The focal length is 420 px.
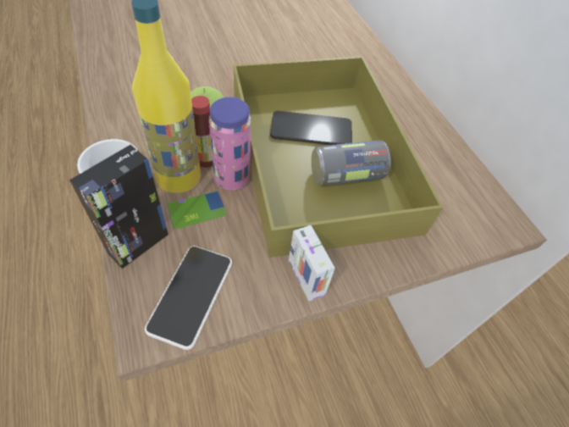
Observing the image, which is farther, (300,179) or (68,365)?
(68,365)

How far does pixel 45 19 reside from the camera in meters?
2.331

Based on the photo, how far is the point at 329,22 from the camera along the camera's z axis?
1.046 meters

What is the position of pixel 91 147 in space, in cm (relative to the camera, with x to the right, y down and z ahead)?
(-29.2, -10.0, 63.2)

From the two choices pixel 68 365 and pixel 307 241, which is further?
pixel 68 365

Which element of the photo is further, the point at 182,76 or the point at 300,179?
the point at 300,179

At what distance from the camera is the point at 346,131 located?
2.627 feet

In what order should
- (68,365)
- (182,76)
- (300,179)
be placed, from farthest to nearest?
(68,365), (300,179), (182,76)

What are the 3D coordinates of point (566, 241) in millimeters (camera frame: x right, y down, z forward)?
(504, 51, 761)

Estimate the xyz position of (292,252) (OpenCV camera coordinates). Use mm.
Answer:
(11, 55, 606)

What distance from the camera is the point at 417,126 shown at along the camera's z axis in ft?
2.760

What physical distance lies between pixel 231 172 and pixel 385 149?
0.257 metres

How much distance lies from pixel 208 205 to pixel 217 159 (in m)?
0.081

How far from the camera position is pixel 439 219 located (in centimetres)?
70.7

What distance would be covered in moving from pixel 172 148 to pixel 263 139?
0.214 metres

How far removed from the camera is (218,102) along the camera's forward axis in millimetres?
607

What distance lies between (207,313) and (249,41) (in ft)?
2.198

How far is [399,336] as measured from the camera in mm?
1408

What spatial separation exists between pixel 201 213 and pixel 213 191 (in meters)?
0.050

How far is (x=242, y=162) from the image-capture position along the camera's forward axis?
2.159ft

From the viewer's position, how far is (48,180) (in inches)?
65.96

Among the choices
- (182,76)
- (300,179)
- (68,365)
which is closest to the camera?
(182,76)

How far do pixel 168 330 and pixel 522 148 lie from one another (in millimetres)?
708
